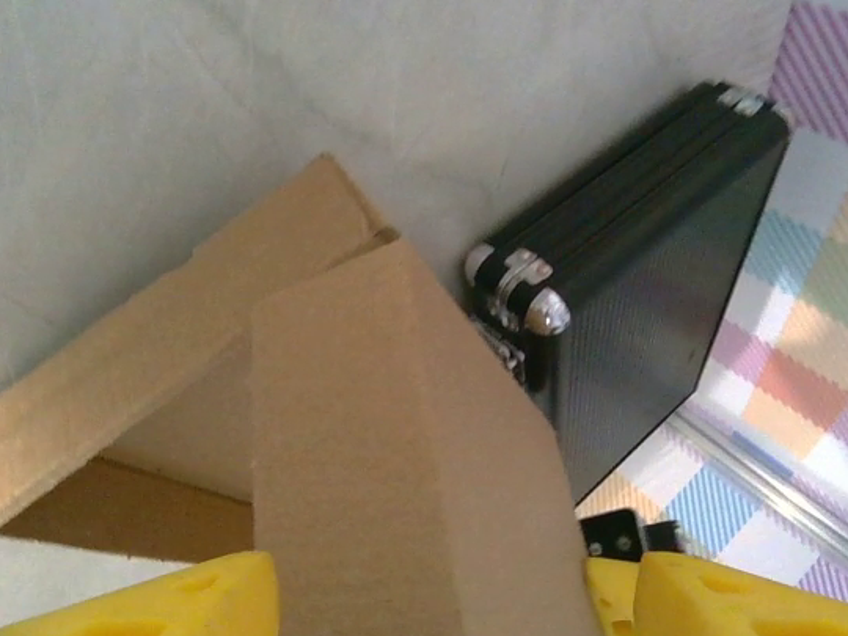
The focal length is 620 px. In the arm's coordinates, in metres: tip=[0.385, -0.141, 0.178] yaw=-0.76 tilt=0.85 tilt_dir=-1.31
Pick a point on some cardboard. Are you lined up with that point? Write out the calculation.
Cardboard: pixel (418, 525)
Spot straight below the gripper: (51, 170)
Gap right in the image ≈ 0.005 m
Gap up in the image ≈ -0.010 m
Image right, in the arm's axes = (cos(yaw), sin(yaw)) = (cos(-0.76), sin(-0.76)) = (0.725, -0.689)
Image up, in the arm's axes = (-sin(yaw), cos(yaw)) = (0.689, 0.725)
Move = gap right × image right + gap up × image up = 0.005 × (0.725, -0.689) + (-0.010) × (0.689, 0.725) = (-0.003, -0.011) m
Target = tip + move = (0.385, -0.141) + (-0.003, -0.011) = (0.382, -0.152) m
Length of the move = √((-0.003)² + (-0.011)²) = 0.011 m
Lined up (within 0.02 m)? 0.011 < 0.02, so yes
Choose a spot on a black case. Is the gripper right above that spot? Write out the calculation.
Black case: pixel (603, 286)
Spot straight below the gripper: (51, 170)
Gap right in the image ≈ 0.178 m
Gap up in the image ≈ -0.111 m
Image right, in the arm's axes = (cos(yaw), sin(yaw)) = (cos(-0.76), sin(-0.76)) = (0.725, -0.689)
Image up, in the arm's axes = (-sin(yaw), cos(yaw)) = (0.689, 0.725)
Move = gap right × image right + gap up × image up = 0.178 × (0.725, -0.689) + (-0.111) × (0.689, 0.725) = (0.053, -0.203) m
Target = tip + move = (0.385, -0.141) + (0.053, -0.203) = (0.438, -0.344) m
Length of the move = √(0.053² + (-0.203)²) = 0.210 m
Lined up (within 0.02 m)? 0.210 ≥ 0.02, so no
